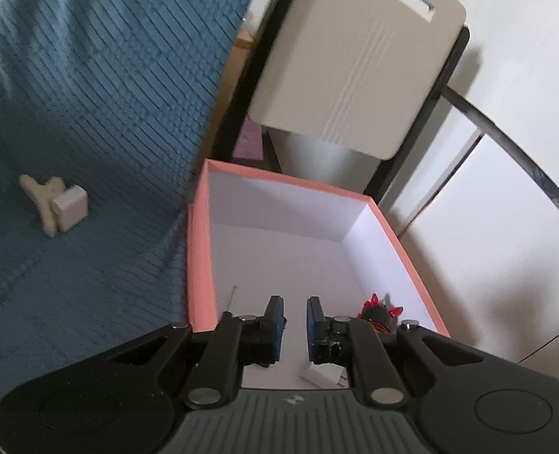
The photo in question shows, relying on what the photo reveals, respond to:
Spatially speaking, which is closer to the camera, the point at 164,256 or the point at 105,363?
the point at 105,363

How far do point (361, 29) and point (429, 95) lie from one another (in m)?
0.188

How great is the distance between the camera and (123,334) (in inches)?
12.46

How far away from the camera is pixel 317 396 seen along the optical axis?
5.9 cm

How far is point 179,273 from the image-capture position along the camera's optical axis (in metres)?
0.410

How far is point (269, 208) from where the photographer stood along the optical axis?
1.675ft

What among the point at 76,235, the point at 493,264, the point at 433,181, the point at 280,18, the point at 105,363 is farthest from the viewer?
the point at 433,181

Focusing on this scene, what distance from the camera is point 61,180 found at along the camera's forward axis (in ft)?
1.228

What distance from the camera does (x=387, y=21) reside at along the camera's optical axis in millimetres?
368

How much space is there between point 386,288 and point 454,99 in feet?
1.346

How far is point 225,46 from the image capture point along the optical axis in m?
0.341

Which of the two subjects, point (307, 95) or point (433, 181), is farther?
point (433, 181)

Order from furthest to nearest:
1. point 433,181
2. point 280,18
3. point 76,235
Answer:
1. point 433,181
2. point 76,235
3. point 280,18

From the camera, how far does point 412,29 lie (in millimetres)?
383

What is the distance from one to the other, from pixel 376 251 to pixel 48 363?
0.515 metres

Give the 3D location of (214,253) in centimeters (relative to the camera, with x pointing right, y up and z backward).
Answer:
(-9.8, -3.9, -46.0)

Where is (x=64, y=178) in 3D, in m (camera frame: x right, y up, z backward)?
(-0.331, 0.075, -0.388)

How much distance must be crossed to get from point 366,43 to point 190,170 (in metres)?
0.328

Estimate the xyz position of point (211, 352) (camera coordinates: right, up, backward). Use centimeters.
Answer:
(-1.9, -3.4, -7.8)

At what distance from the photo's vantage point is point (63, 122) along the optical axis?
0.339 m

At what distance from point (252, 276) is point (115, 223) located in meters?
0.230

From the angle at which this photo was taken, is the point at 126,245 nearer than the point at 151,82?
No

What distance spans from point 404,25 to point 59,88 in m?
0.508
